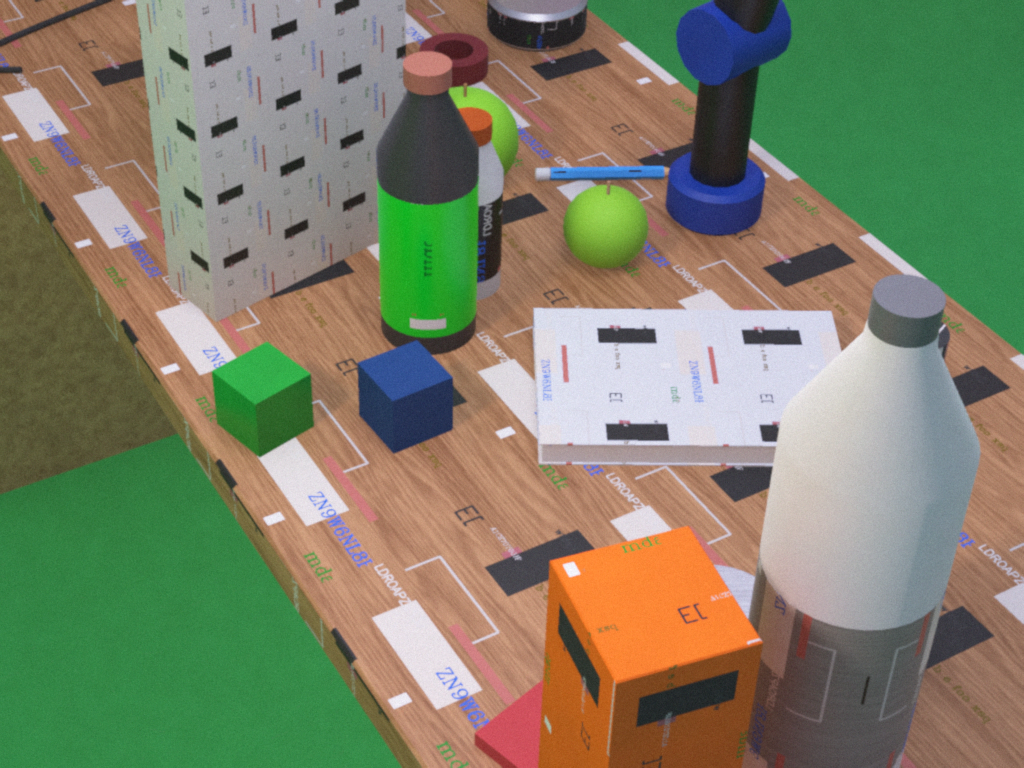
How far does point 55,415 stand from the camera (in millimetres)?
2146

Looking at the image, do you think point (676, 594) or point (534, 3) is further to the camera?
point (534, 3)

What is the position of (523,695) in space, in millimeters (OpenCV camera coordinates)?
(6, 167, 965)

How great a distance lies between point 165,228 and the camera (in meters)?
1.217

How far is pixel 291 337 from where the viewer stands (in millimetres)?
1212

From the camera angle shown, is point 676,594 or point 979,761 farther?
point 979,761

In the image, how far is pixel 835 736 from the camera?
0.860 meters

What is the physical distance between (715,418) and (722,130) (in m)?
0.245

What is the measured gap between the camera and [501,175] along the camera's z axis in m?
1.201

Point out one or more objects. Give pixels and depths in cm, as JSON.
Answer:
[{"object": "cube", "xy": [263, 398], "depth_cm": 109.6}, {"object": "block", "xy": [405, 396], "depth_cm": 110.1}]

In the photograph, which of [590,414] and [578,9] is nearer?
[590,414]

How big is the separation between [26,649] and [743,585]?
1203mm

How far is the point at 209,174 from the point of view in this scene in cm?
114.9

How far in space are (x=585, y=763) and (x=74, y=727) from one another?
4.002 feet

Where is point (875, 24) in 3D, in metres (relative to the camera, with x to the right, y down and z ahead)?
(0.633, -0.626, 3.131)

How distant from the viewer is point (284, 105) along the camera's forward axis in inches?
45.88

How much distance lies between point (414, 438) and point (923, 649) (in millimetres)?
393

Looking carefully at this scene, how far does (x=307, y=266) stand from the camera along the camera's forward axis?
1.257 meters
